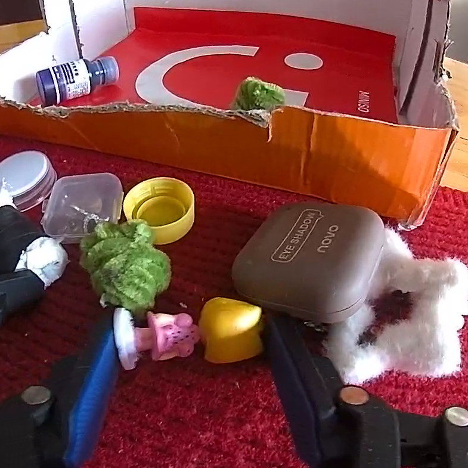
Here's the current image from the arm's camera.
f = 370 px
Question: Would a left-to-right scan of this photo reach the pink toy before the yellow cap @ (231, 330)?
Answer: yes

Question: Should a centred tool travel away from or towards the right side of the frame to grab the pink toy?
Answer: away from

